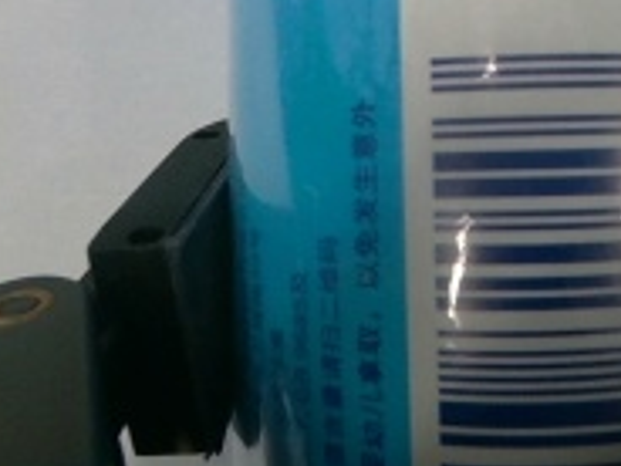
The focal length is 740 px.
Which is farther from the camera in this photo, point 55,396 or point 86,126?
point 86,126

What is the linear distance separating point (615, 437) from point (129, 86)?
3.29 inches

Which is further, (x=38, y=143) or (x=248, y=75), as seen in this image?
(x=38, y=143)

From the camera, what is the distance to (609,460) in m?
0.062

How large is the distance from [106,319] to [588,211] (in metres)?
0.050

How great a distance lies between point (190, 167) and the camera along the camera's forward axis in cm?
9.2

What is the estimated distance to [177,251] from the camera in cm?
7.8

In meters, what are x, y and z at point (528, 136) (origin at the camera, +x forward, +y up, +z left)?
(0.060, 0.008, -0.019)

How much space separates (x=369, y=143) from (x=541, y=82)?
0.053 feet

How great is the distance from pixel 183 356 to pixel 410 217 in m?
0.031

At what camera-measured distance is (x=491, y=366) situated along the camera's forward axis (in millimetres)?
62

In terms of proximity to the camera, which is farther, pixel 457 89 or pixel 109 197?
pixel 109 197

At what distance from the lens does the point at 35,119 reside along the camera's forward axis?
11.6 centimetres

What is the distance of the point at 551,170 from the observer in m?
0.060

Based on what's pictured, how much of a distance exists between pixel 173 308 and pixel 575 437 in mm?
42

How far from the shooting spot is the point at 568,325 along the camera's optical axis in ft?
0.199

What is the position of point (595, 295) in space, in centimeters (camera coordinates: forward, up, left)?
(6.0, -0.5, -2.4)

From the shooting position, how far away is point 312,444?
7.2 cm

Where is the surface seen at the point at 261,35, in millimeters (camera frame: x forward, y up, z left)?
(74, 20, 5)

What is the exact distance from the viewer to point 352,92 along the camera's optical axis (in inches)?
2.61
